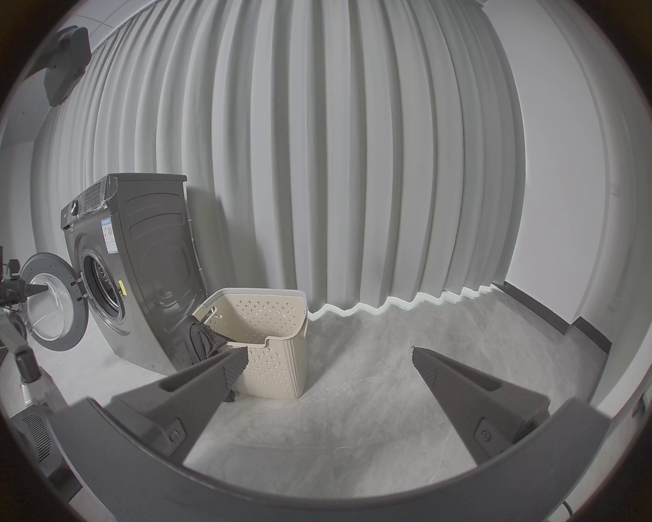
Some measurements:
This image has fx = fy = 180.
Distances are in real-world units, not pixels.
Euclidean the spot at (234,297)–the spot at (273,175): 0.591 m
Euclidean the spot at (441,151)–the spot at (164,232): 1.406 m
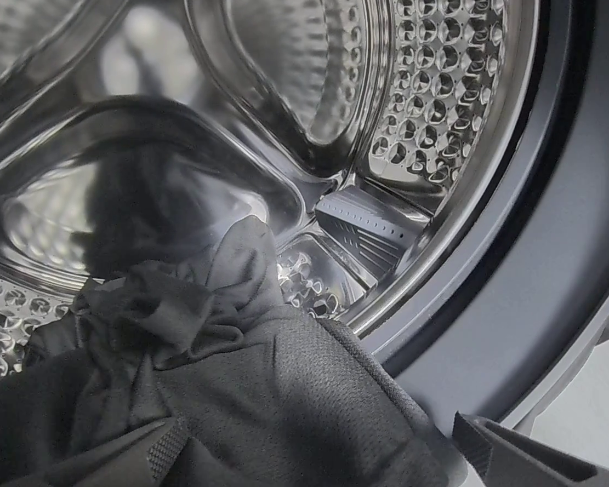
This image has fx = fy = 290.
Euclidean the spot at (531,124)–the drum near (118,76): 0.287 m
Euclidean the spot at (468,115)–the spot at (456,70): 0.047 m
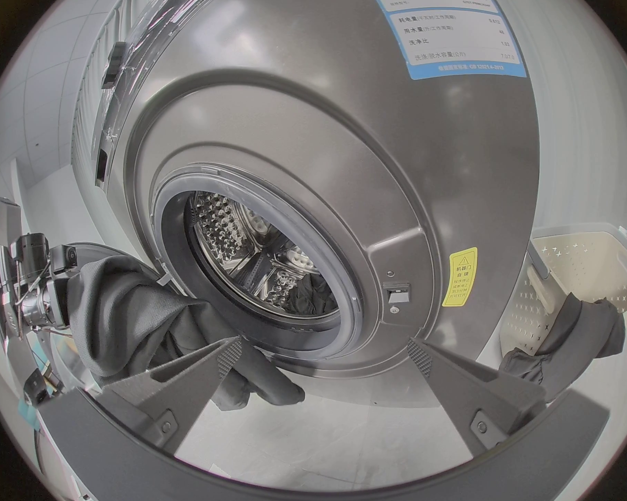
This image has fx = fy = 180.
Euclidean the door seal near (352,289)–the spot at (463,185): 0.109 m
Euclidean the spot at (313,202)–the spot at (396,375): 0.275 m
